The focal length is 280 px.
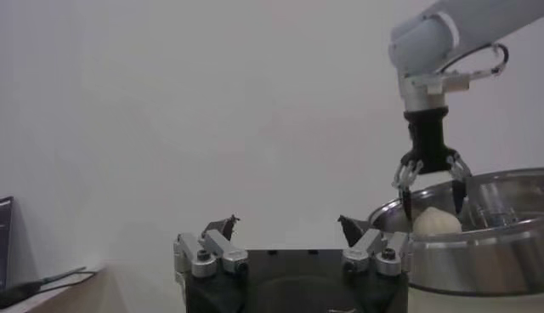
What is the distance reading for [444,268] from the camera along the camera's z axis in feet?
1.081

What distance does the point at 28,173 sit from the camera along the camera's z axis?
0.725 m

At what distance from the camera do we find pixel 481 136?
73.7 cm

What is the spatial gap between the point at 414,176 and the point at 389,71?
348mm

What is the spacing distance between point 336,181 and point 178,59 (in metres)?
0.506

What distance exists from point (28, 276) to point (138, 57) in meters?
0.643

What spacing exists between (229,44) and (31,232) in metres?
0.713

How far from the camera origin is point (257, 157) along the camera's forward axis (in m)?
0.711

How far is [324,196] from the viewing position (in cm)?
71.5

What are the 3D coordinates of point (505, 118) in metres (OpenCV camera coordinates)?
(0.614, -0.103, 0.731)

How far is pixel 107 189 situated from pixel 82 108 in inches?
8.59

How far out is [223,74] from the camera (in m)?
0.705

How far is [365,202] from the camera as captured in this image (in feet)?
2.354

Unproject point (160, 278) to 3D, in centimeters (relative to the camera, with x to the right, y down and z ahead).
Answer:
(-29.3, 31.2, 71.9)

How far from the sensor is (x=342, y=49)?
27.71 inches

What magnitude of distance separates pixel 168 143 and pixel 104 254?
1.105ft

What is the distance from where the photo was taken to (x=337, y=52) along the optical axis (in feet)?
2.310

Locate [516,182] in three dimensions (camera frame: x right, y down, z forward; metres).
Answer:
(0.408, 0.042, 0.465)
